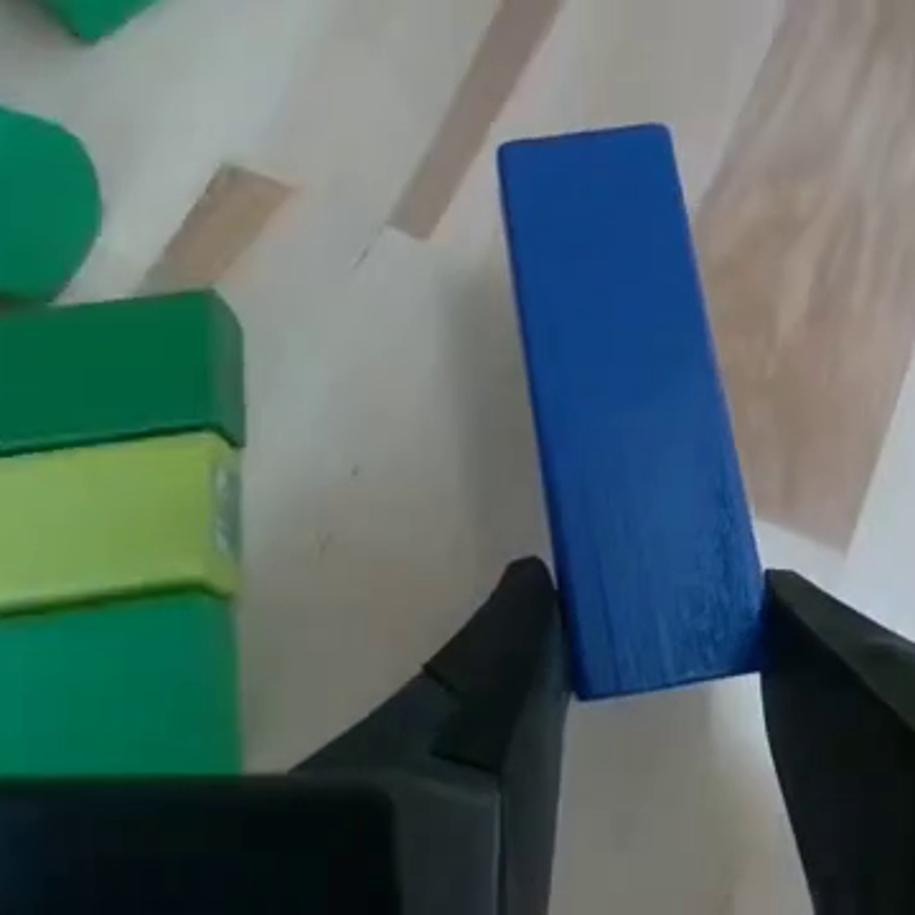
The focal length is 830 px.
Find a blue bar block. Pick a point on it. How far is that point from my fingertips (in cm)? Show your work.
Where the fingertips would meet: at (664, 603), depth ≈ 10.9 cm
Blue bar block: at (659, 575), depth ≈ 10.0 cm
Forward = object depth − fingertip depth = 10.0 − 10.9 = -0.9 cm
Right of the fingertips ≈ -0.1 cm
Down from the fingertips ≈ -0.5 cm
Distance = √(forward² + right² + down²) = √((-0.9)² + (-0.1)² + (-0.5)²) = 1.0 cm
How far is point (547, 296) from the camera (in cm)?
10.7
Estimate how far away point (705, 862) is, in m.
0.121
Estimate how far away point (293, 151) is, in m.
0.158
